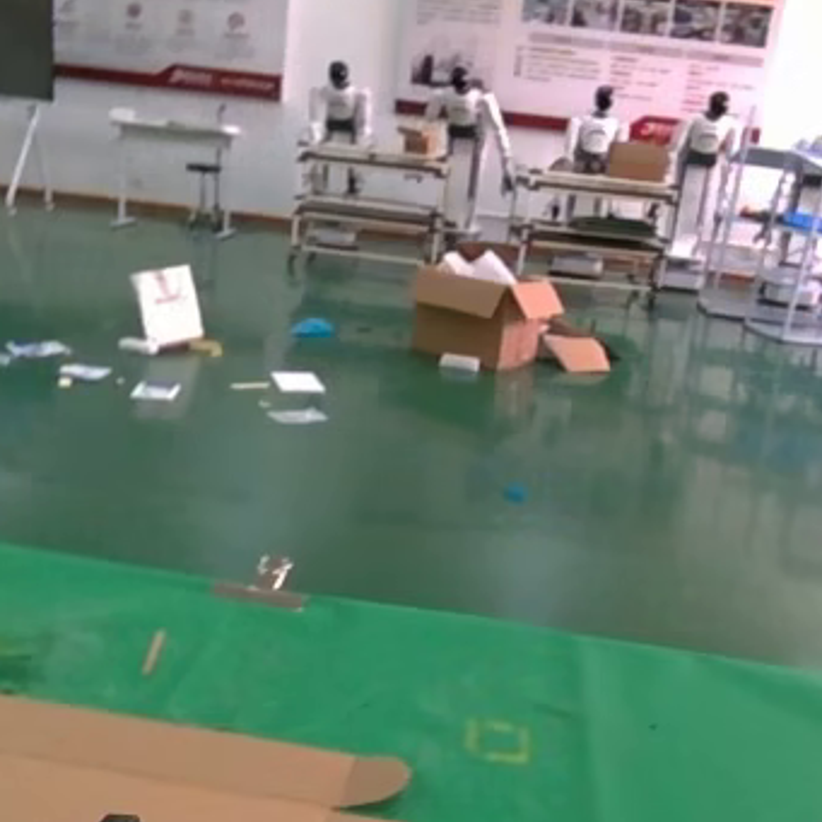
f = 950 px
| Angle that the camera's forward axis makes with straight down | 73° |
